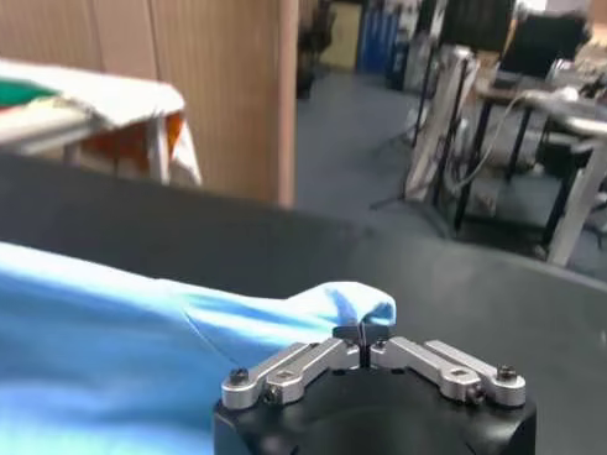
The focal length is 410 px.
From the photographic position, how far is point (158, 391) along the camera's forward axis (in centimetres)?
25.5

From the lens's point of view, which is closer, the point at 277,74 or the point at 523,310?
the point at 523,310

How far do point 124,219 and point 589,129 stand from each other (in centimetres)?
126.0

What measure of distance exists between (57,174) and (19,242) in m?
0.18

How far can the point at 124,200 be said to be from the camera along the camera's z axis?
1.750 ft

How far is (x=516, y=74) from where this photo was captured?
8.157 feet

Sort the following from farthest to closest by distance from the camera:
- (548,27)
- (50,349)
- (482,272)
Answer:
(548,27) → (482,272) → (50,349)

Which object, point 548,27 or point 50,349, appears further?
point 548,27

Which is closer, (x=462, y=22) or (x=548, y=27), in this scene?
(x=462, y=22)

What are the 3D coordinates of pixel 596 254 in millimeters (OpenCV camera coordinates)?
(1598, 144, 2063)

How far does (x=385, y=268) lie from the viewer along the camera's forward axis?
1.398 feet

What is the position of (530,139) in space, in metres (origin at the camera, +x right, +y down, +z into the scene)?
(2.121, -0.825, 3.606)

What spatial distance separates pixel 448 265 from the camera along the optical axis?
0.44 meters

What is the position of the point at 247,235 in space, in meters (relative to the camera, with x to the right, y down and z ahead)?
(-0.062, 0.009, 0.475)

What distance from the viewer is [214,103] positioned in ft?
6.07

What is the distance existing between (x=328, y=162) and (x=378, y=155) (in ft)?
1.65

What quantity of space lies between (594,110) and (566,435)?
148.2 centimetres

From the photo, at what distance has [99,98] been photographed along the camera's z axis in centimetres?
96.4

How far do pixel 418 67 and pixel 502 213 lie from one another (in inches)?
137.40

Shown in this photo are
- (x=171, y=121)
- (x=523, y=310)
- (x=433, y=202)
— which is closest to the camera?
(x=523, y=310)

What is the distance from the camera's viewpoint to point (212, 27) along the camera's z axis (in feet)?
5.57

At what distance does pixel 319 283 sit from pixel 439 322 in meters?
0.12

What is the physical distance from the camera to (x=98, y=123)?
37.42 inches
